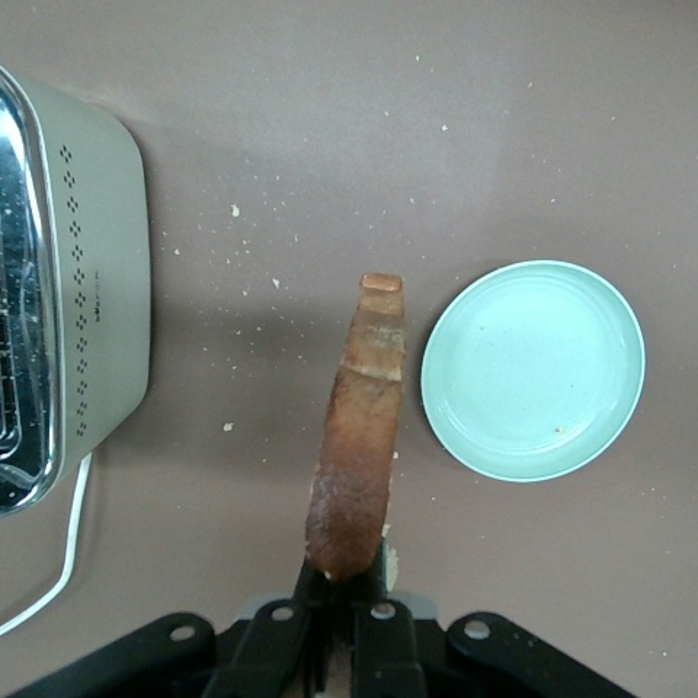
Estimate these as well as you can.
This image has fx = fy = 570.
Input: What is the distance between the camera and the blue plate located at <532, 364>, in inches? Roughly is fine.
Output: 20 in
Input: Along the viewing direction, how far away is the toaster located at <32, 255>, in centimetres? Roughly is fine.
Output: 28 cm
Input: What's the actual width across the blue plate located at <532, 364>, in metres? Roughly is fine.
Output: 0.20 m
